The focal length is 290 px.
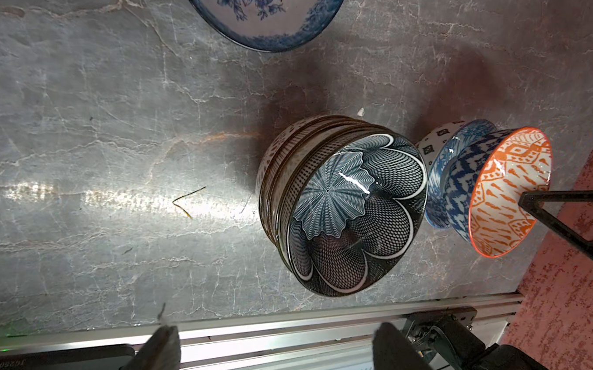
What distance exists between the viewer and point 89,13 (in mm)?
171

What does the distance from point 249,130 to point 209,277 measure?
140 mm

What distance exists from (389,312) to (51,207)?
0.449 meters

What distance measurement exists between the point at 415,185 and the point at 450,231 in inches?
11.74

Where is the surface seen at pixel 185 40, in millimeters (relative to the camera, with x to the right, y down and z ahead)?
(-81, -98, 203)

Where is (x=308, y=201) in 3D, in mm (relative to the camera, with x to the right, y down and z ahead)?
(8, 12, 232)

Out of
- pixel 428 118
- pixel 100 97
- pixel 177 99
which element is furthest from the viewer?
pixel 428 118

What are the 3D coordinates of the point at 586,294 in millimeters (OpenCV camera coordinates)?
(585, 206, 655)

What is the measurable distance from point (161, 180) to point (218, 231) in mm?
70

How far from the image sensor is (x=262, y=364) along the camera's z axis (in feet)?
1.213

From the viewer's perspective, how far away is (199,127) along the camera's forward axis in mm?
230

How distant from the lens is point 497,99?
1.352 ft

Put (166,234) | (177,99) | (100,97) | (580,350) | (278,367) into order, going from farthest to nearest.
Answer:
(580,350) → (278,367) → (166,234) → (177,99) → (100,97)

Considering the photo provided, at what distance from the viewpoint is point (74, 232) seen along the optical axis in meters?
0.212

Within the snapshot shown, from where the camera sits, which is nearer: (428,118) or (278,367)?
(428,118)

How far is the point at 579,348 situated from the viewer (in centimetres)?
66.0

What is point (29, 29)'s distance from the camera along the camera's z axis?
0.160 metres

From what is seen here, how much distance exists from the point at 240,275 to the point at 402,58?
267 millimetres

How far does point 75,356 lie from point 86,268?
0.078 m

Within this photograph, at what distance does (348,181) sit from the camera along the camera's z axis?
24.3 centimetres

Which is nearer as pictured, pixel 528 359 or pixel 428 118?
pixel 428 118

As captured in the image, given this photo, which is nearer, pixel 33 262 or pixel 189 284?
pixel 33 262

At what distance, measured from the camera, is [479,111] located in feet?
1.318
